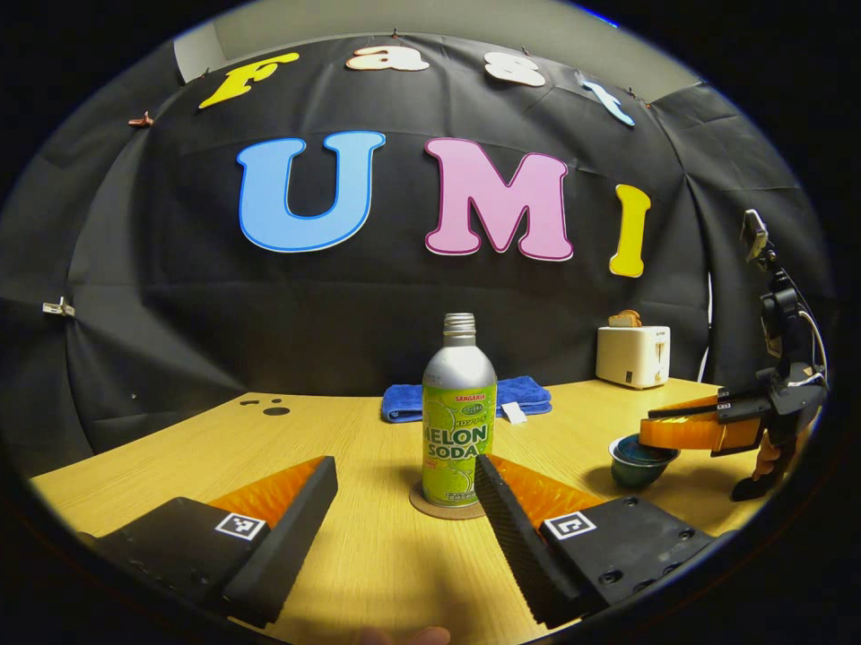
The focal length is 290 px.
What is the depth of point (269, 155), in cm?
48.4
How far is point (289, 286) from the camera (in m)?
0.55
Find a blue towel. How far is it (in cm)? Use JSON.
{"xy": [519, 391], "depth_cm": 57.0}
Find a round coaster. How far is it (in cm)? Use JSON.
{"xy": [472, 511], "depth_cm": 21.1}
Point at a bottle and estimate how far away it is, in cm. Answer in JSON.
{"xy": [460, 379], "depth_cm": 21.4}
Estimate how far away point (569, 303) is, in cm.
62.2
